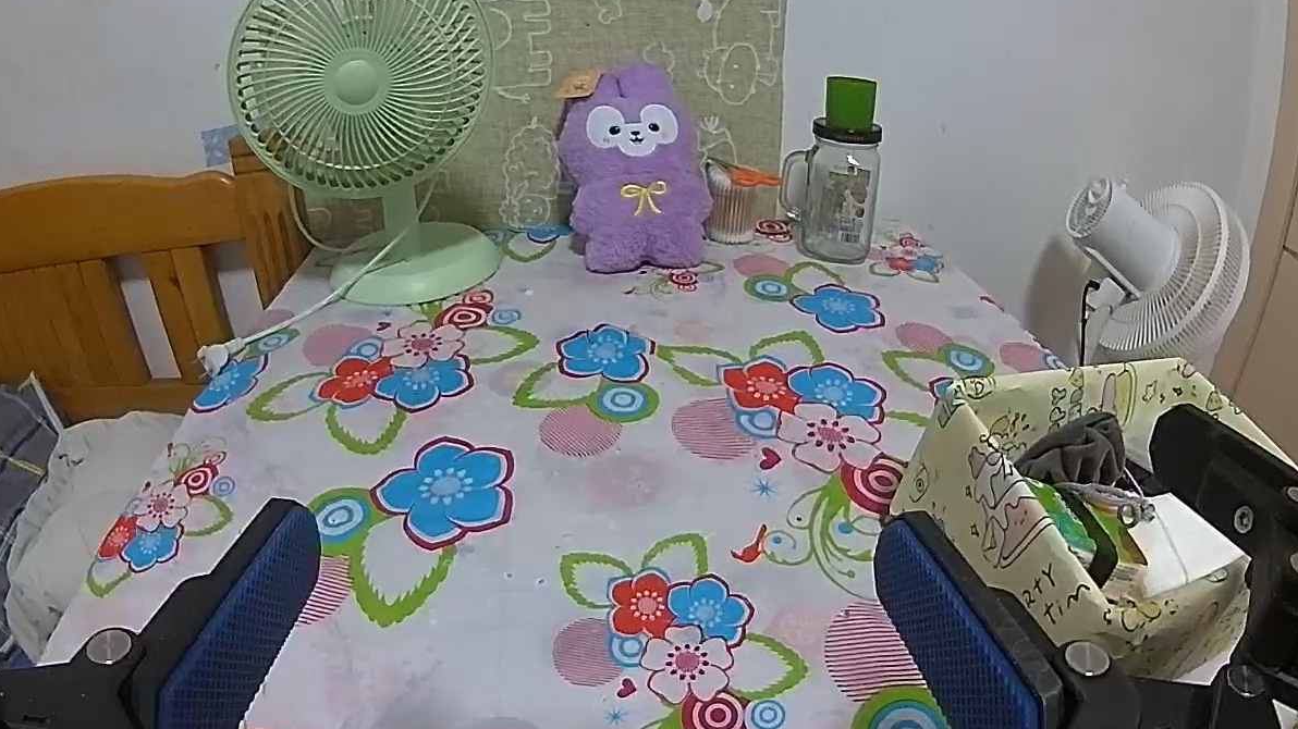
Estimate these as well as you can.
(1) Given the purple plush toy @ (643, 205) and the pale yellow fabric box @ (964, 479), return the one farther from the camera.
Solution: the purple plush toy
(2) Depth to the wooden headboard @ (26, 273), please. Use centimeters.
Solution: 70 centimeters
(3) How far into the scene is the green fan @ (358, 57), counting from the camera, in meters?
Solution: 0.46 meters
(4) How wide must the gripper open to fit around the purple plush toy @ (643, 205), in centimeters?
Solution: 12 centimeters
